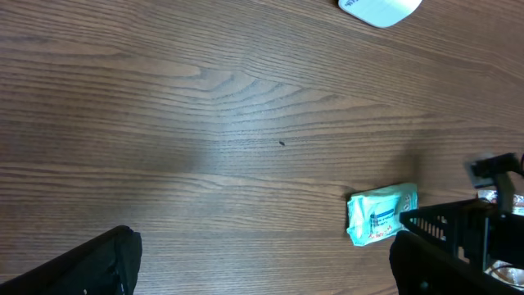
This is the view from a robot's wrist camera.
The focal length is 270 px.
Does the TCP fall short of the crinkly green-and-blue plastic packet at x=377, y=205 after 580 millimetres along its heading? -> no
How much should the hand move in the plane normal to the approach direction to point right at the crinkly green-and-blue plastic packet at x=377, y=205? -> right: 167 millimetres and down: 172 millimetres
